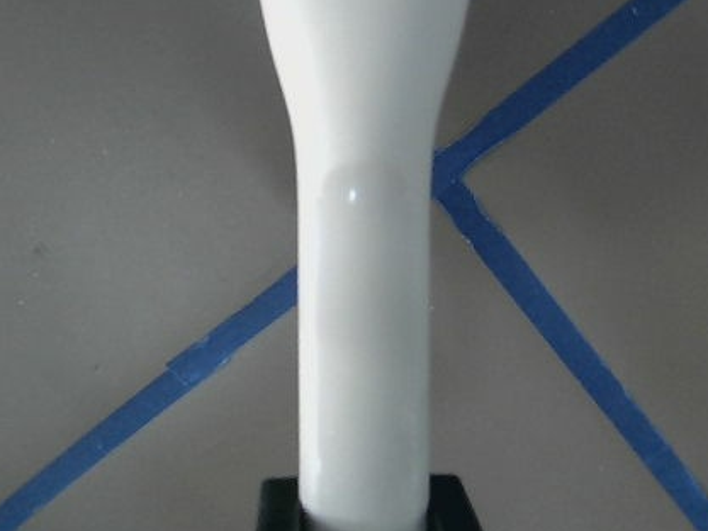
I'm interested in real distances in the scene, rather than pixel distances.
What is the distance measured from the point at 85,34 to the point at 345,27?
0.113 meters

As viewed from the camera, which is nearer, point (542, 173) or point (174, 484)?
point (542, 173)

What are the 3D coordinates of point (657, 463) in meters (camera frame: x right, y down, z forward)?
(0.099, 0.065, 0.264)

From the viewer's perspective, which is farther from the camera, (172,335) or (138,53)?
(172,335)

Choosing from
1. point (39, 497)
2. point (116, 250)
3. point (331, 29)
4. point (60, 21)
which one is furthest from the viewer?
point (39, 497)

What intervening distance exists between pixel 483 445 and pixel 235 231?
106 millimetres

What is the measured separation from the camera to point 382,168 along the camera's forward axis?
0.442 feet

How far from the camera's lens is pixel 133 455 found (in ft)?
0.824

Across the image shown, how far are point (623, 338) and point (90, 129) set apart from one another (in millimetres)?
174

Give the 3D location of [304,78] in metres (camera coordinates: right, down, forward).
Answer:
(-0.009, -0.033, 0.136)

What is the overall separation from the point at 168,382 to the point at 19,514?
0.227 feet

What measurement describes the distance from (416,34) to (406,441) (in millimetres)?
71

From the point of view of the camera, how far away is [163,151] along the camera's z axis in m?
0.224

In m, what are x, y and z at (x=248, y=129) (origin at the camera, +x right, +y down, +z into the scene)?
(-0.030, -0.039, 0.224)

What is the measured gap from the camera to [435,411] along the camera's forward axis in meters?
0.254

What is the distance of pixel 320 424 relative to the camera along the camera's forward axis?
5.56 inches

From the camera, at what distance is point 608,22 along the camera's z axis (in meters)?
0.223

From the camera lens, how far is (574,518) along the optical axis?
26.8 centimetres

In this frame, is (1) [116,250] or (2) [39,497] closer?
(1) [116,250]

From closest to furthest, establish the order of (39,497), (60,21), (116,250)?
1. (60,21)
2. (116,250)
3. (39,497)

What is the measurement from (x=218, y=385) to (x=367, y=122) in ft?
0.448

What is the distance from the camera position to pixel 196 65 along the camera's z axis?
0.218 m

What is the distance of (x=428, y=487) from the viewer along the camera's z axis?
0.153 m
